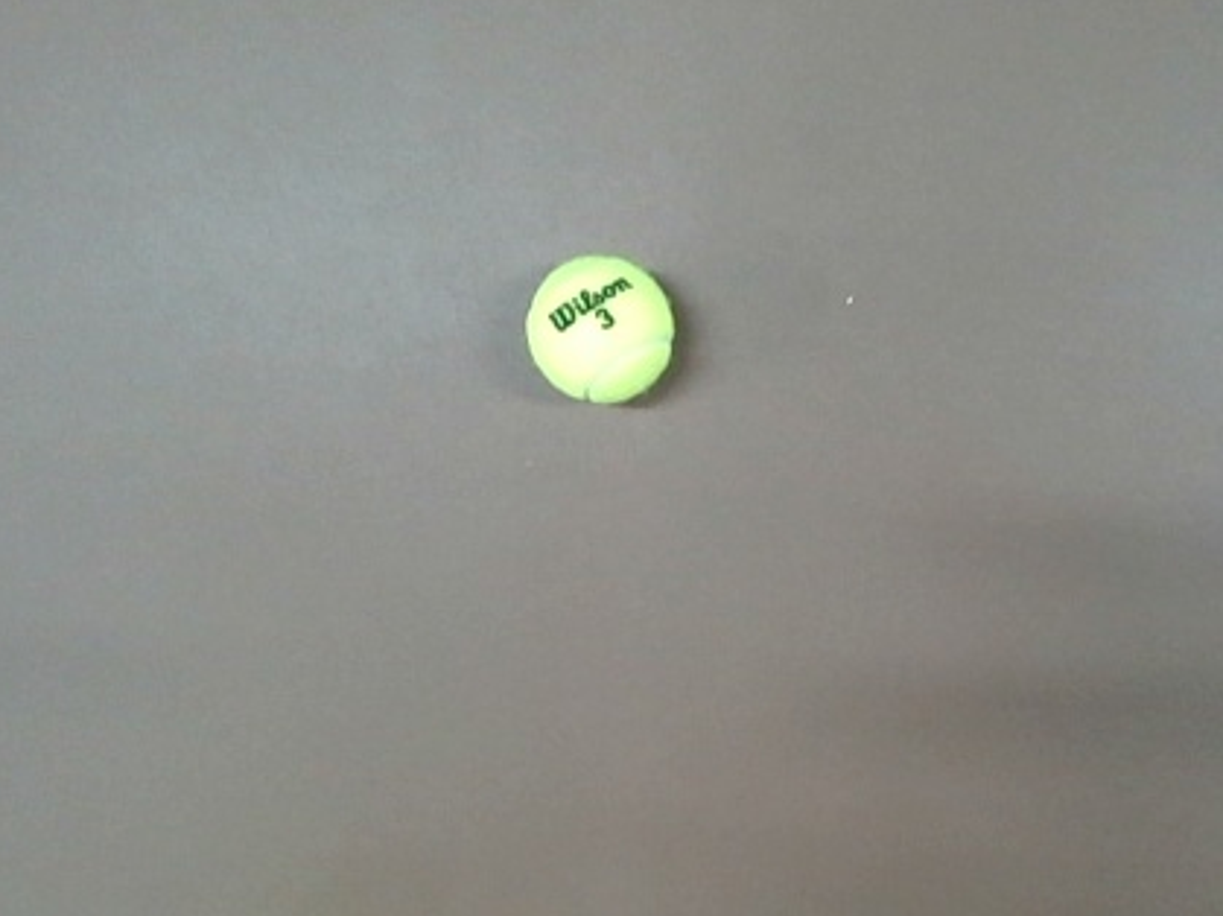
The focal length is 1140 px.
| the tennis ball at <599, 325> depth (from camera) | 0.51 metres |
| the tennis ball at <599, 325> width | 0.07 metres |
